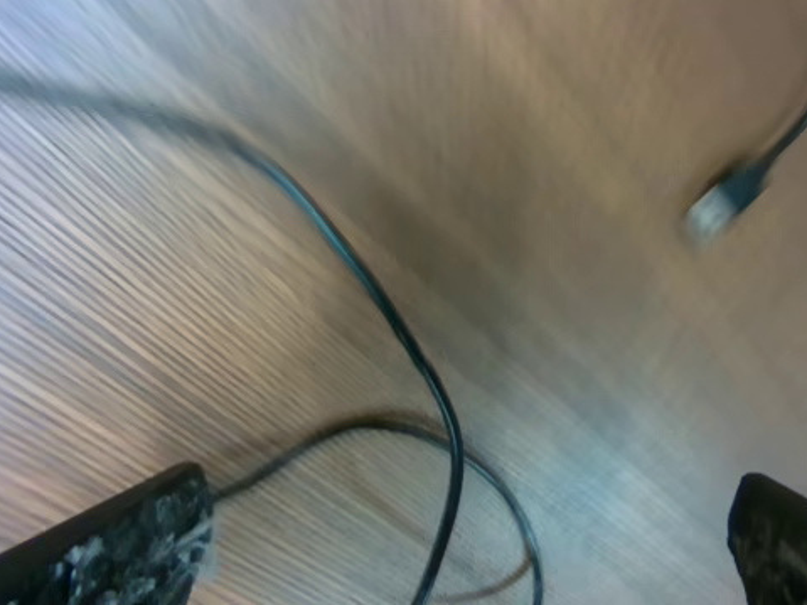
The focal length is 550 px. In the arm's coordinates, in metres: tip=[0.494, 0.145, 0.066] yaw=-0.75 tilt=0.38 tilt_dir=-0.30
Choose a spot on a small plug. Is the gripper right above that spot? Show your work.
Small plug: at (737, 189)
Where the gripper would land: (387, 341)
Offset right in the picture ≈ 0.125 m
Offset up in the picture ≈ 0.044 m
Picture right, in the arm's axes = (cos(yaw), sin(yaw)) = (cos(-0.75), sin(-0.75)) = (0.732, -0.682)
Picture up, in the arm's axes = (-sin(yaw), cos(yaw)) = (0.682, 0.732)
Move = offset right * picture right + offset up * picture up = 0.125 * (0.732, -0.682) + 0.044 * (0.682, 0.732) = (0.122, -0.053) m
New position = tip + move = (0.494, 0.145) + (0.122, -0.053) = (0.616, 0.092) m
Length of the move = sqrt(0.122^2 + (-0.053)^2) = 0.133 m
Lined up (within 0.02 m)? 0.133 >= 0.02, so no
